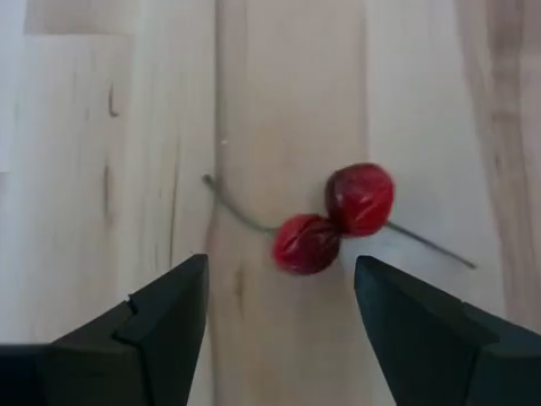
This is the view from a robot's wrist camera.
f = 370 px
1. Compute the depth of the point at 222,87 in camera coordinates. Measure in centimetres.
The depth is 14 cm.
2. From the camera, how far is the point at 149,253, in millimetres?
It's 126 mm away.
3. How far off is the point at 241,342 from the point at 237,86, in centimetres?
Approximately 9 cm.
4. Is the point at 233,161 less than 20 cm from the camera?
Yes.
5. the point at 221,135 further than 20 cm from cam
No.
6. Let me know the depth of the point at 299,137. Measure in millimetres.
133 mm, roughly.
